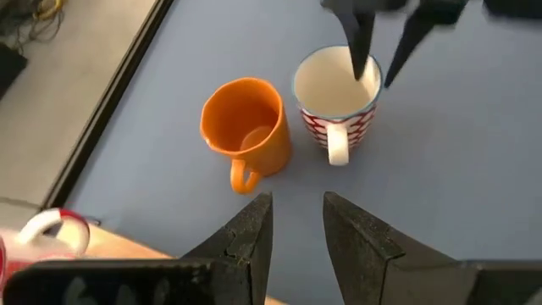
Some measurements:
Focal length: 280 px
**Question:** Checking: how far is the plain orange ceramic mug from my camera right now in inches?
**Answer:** 14 in

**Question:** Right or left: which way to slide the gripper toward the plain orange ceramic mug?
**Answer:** Left

